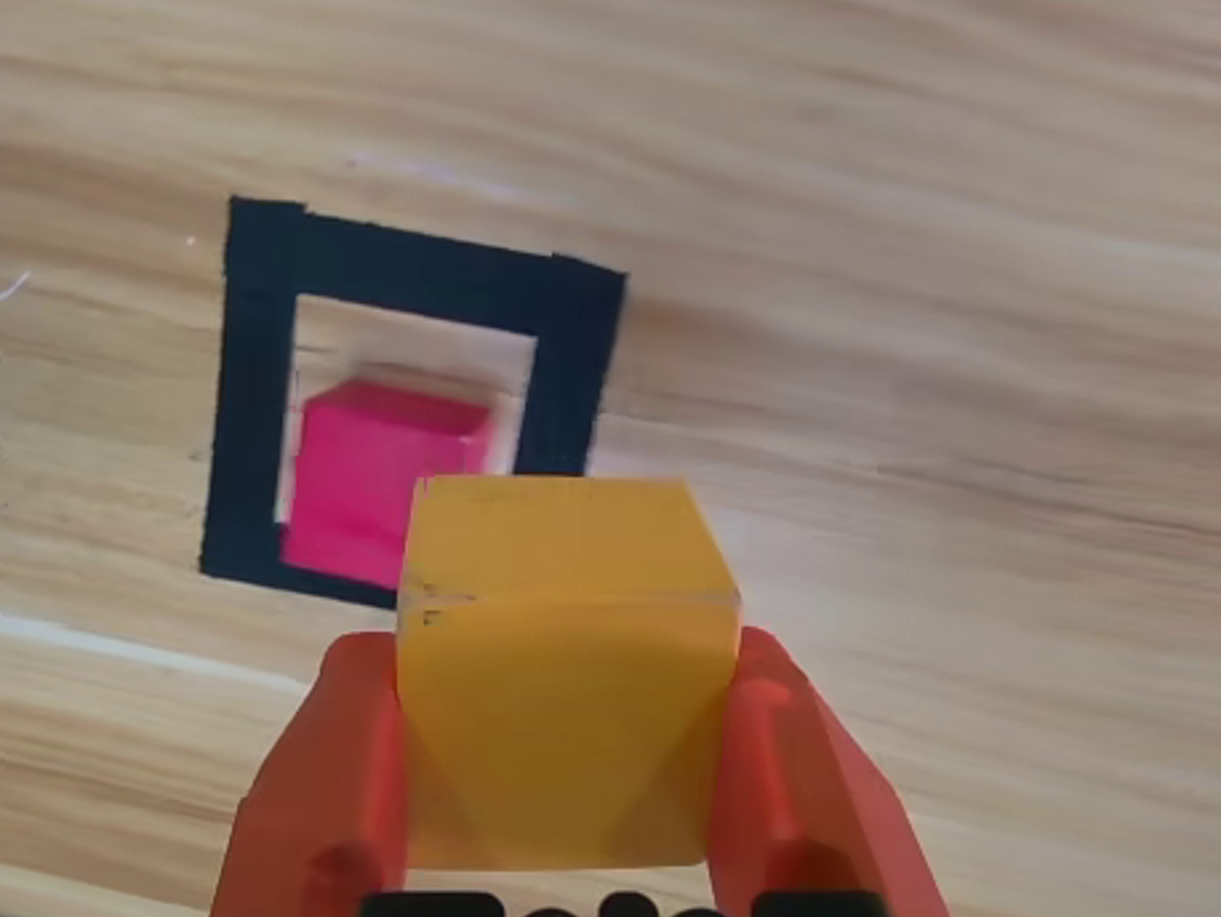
Q: Quick check: width of the yellow cube at [566, 603] in m?
A: about 0.040 m
Q: how far apart the yellow cube at [566, 603] and the red cube at [377, 438]
[m]
A: about 0.128 m
